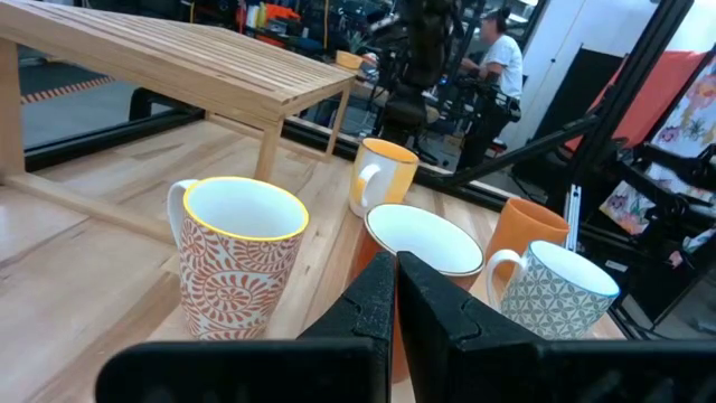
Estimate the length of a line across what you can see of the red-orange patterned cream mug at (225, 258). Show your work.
Actual size ~ 7.6 cm
Endpoints: (181, 255), (294, 263)
Apparent size = sqrt((294 - 181)**2 + (263 - 255)**2) = 113 px
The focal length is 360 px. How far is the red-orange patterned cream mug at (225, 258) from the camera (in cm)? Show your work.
Depth = focal length * actual size / apparent size = 360 * 7.6 / 113 = 24.2 cm
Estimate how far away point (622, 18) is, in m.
4.762
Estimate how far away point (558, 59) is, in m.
5.289
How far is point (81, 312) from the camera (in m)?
0.261
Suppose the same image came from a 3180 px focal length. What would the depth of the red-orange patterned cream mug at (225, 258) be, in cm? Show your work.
Depth = focal length * actual size / apparent size = 3180 * 7.6 / 113 = 213.9 cm
